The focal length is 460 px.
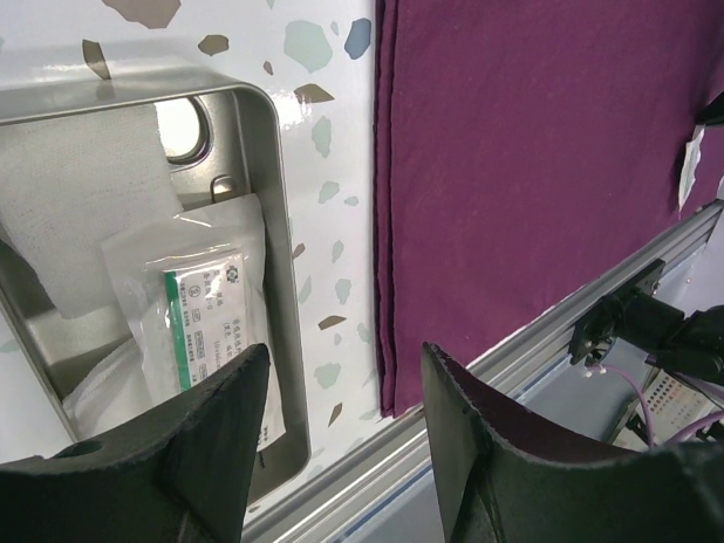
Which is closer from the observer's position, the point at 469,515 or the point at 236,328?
the point at 469,515

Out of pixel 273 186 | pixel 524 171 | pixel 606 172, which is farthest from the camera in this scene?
pixel 606 172

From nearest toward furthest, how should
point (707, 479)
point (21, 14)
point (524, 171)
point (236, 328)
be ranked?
point (707, 479) < point (21, 14) < point (236, 328) < point (524, 171)

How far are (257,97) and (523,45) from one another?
16.5cm

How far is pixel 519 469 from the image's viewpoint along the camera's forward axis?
0.059 m

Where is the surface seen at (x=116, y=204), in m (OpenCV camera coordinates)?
(-0.079, -0.022, 0.148)

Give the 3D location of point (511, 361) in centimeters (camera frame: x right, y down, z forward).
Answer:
(14.4, 8.7, 43.8)

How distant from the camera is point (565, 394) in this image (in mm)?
600

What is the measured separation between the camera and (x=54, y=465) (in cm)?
6.2

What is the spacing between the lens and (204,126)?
160 millimetres

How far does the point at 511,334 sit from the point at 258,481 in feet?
0.816

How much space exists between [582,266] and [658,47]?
0.621ft

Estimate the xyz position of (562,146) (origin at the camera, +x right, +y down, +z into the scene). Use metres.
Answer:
(0.139, -0.086, 0.311)

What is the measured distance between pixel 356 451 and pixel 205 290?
21.1 centimetres

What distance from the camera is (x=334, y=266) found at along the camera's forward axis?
0.759ft

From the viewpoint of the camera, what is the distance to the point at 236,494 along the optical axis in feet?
0.353

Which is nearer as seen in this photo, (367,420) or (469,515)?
(469,515)

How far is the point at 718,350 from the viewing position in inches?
17.74

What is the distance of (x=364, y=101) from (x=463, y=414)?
0.150 m

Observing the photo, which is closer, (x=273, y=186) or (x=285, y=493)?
(x=273, y=186)

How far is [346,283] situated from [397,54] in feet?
0.371

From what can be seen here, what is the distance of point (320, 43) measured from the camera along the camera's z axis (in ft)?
0.567

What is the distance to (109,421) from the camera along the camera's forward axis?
0.166 metres
